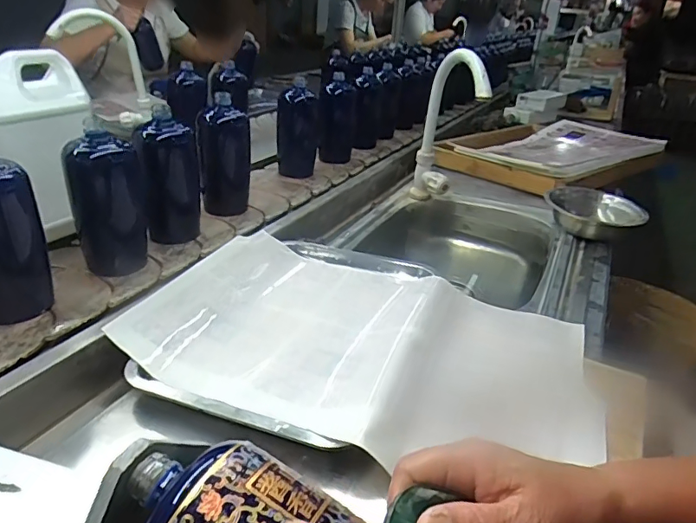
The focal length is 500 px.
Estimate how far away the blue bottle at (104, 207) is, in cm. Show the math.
Opposite edges: (90, 119), (125, 276)
Physical size ≈ 20.2 cm
Size in the image = √((125 - 90)² + (276 - 119)²) = 161 px
Depth = focal length × physical size / size in the image = 500 × 20.2 / 161 = 62.7 cm
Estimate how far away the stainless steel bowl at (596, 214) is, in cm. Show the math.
Opposite edges: (544, 199), (649, 219)
Physical size ≈ 18.7 cm
Size in the image = √((649 - 544)² + (219 - 199)²) = 107 px
Depth = focal length × physical size / size in the image = 500 × 18.7 / 107 = 87.4 cm
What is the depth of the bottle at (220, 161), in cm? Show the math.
Opposite edges: (223, 91), (223, 216)
Physical size ≈ 20.7 cm
Size in the image = 216 - 91 = 125 px
Depth = focal length × physical size / size in the image = 500 × 20.7 / 125 = 82.8 cm
